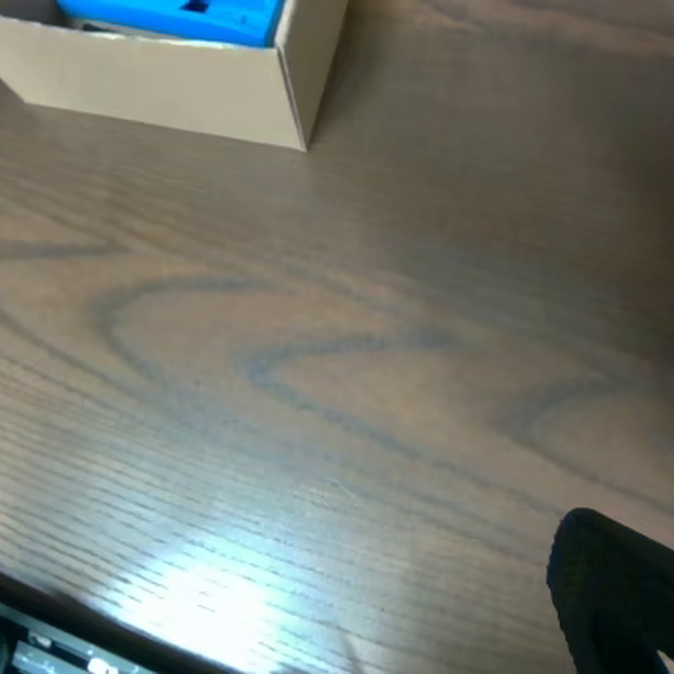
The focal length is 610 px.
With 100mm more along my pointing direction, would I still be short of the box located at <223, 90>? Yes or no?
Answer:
yes
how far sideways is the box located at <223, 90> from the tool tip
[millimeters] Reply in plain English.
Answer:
To be in line with the box located at <223, 90>, the fingertips should slide 19mm left.
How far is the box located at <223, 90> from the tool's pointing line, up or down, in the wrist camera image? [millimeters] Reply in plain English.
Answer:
Looking through the wrist camera, the vertical separation between the gripper's forward line and the box located at <223, 90> is 56mm up.
